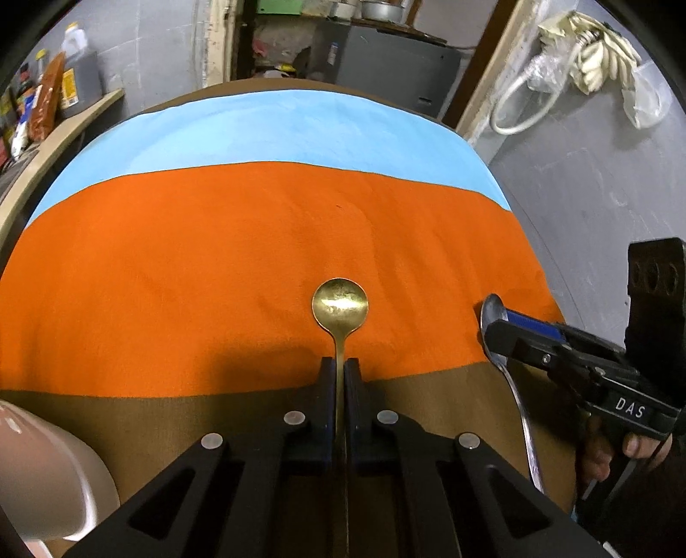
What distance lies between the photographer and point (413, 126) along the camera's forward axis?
258 mm

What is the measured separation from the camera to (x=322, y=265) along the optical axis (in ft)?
0.46

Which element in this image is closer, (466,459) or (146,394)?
(466,459)

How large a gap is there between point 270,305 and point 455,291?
112 mm

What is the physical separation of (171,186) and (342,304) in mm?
139

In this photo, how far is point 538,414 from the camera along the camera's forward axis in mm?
125

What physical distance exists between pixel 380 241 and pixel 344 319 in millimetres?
59

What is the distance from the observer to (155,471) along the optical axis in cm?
7.6

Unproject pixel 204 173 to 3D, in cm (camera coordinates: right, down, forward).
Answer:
(-9.4, -8.7, 15.1)

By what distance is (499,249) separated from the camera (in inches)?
7.68

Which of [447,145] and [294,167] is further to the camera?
[447,145]

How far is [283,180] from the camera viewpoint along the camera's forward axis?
0.16 m

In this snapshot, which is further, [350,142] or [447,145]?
[447,145]

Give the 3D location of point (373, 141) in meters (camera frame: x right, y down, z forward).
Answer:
(0.032, -0.148, 0.215)

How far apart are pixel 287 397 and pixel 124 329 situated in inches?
3.52

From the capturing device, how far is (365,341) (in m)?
0.13

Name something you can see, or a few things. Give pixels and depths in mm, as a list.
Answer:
- striped tablecloth (215, 266): 125 mm
- small gold-coloured metal spoon (340, 306): 131 mm

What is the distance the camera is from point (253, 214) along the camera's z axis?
0.14m
